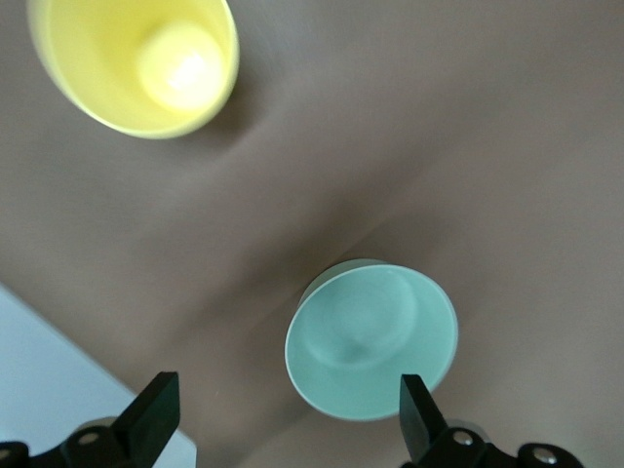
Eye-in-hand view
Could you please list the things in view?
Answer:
Yellow cup, teal cup, black gripper fingers, pale blue flat object, greyish-brown surface.
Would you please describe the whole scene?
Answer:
Two empty cups, one yellow and one light teal, are on a plain greyish-brown surface. Two black gripper fingers reach in from the bottom edge, with the teal cup near the right one. A pale blue, flat-looking area with a straight edge fills the lower left corner.
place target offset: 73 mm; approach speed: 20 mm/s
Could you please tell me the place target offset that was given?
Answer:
The given place target offset is 73 mm.
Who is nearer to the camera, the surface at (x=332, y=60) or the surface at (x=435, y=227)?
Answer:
surface at (x=332, y=60)
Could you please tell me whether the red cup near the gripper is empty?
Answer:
The cup near the gripper is actually light teal rather than red, and it looks empty.
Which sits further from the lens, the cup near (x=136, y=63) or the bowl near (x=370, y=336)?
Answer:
bowl
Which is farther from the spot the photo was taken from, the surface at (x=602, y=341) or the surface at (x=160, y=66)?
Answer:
surface at (x=602, y=341)
